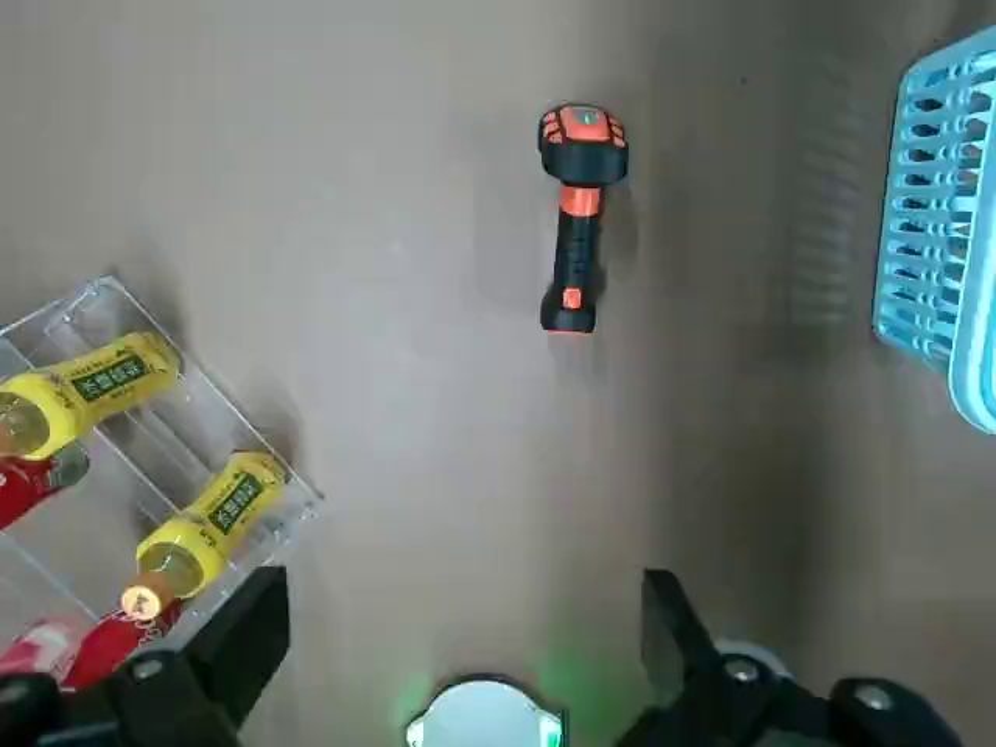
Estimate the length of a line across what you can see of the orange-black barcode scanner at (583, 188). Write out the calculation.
Real span ≈ 19.6 cm
Edges: (583, 105), (583, 332)
Span in pixels = 332 - 105 = 227 px
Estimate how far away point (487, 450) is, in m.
0.636
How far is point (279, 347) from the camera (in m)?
0.606
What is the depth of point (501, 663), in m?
0.715
